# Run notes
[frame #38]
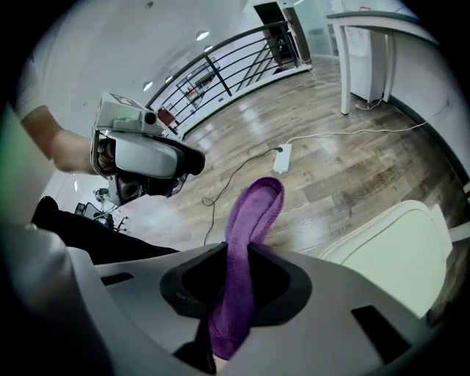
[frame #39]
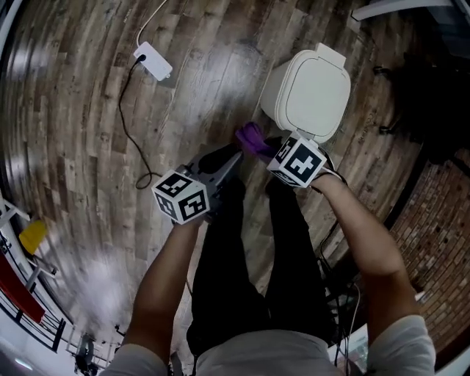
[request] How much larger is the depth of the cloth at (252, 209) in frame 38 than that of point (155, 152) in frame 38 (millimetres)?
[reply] ~36 mm.
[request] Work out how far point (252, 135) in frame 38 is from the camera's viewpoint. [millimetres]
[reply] ~983 mm.
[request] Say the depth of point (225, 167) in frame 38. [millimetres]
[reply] ~957 mm.
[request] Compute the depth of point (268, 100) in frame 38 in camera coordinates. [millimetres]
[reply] ~1201 mm.
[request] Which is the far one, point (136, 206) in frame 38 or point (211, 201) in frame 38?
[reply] Point (136, 206) in frame 38.
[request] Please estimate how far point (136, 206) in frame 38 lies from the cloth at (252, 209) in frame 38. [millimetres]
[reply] ~2645 mm.
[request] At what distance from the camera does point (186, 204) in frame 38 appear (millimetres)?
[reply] ~1002 mm.
